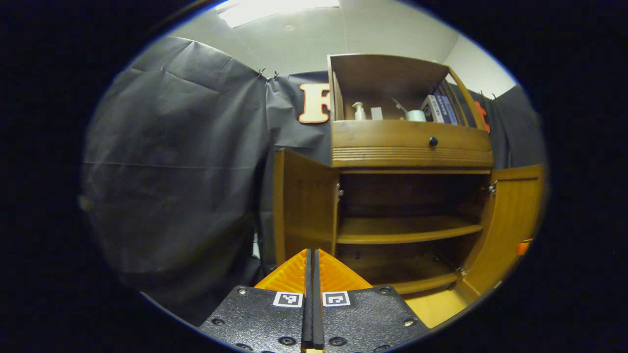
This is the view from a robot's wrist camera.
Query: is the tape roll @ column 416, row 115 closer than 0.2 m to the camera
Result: No
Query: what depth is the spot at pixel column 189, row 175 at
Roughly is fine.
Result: About 0.42 m
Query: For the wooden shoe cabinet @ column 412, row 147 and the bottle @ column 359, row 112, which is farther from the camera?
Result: The bottle
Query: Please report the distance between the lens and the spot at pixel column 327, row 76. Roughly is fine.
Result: About 0.88 m
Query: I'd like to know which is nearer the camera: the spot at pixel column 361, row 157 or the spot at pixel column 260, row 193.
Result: The spot at pixel column 361, row 157
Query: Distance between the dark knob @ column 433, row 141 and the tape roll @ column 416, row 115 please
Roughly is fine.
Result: About 0.25 m
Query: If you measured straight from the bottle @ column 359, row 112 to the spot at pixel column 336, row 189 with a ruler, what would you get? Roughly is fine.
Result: About 0.47 m
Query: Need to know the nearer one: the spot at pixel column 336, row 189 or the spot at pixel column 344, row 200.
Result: The spot at pixel column 336, row 189
